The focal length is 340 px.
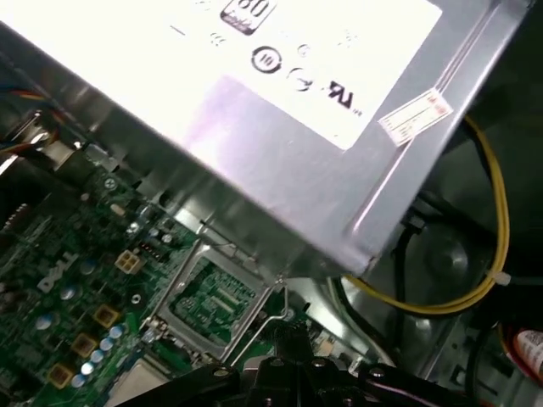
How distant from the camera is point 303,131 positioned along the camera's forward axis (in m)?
0.07

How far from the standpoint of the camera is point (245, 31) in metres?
0.07

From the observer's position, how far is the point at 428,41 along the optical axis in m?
0.07

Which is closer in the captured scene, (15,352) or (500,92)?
(500,92)

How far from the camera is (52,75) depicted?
0.291 feet

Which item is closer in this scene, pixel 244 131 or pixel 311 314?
pixel 244 131

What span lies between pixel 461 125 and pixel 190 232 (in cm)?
15.4

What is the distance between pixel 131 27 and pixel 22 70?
3.28 inches

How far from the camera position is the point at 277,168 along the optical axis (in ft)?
0.22

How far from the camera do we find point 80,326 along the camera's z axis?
0.19m

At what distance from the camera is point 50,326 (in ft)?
0.61

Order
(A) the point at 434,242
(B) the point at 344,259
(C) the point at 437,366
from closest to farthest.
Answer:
(B) the point at 344,259, (C) the point at 437,366, (A) the point at 434,242

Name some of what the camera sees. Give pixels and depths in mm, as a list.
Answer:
- big grey box [279,127]: 68 mm

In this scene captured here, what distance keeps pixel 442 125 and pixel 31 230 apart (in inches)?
8.70

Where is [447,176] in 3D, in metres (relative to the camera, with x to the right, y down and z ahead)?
(0.103, -0.018, 0.195)

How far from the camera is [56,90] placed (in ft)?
0.35

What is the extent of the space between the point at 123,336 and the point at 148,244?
5.3cm

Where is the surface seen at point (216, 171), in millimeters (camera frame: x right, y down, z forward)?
(-11, -7, 66)
